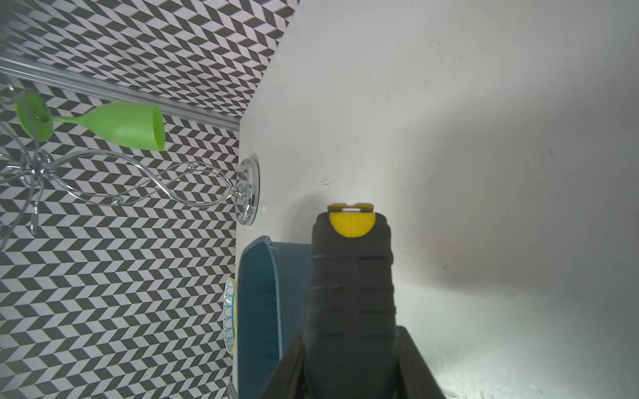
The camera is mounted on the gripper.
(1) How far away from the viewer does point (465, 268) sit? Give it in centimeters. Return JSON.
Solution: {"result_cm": 13}
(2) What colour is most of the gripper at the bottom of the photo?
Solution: Most of the gripper is black.
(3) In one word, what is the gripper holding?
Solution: Nothing
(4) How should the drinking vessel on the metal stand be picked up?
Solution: Gently by its stem, lifting it clear
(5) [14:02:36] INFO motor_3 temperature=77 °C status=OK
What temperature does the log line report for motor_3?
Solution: The log reports 77 °C for motor_3.
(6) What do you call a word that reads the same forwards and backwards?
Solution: A palindrome
